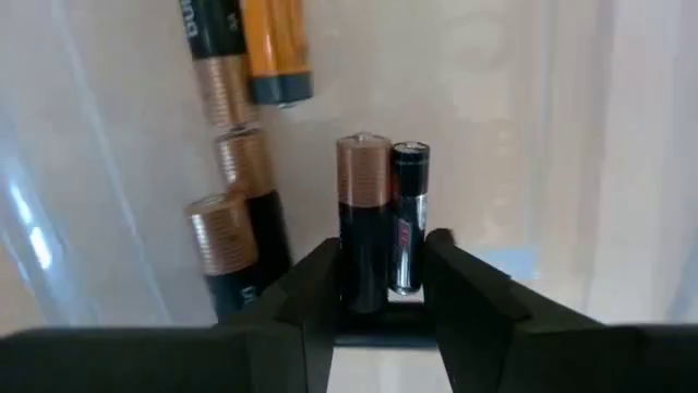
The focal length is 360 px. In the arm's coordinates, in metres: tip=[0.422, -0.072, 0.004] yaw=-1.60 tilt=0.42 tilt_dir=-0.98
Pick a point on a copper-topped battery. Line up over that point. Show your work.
Copper-topped battery: at (362, 207)
Going straight down, the gripper lands at: (381, 256)
Offset right in the image ≈ -0.014 m
Offset up in the image ≈ 0.019 m
Image right, in the arm's axes = (cos(yaw), sin(yaw)) = (cos(-1.60), sin(-1.60)) = (-0.029, -1.000)
Image up, in the arm's axes = (-sin(yaw), cos(yaw)) = (1.000, -0.029)
Move = offset right · image right + offset up · image up = -0.014 · (-0.029, -1.000) + 0.019 · (1.000, -0.029) = (0.019, 0.013) m
Goal = tip + move = (0.422, -0.072) + (0.019, 0.013) = (0.441, -0.059) m
Length of the move = √(0.019² + 0.013²) = 0.023 m
Lined up already (within 0.02 m)? 0.023 ≥ 0.02, so no
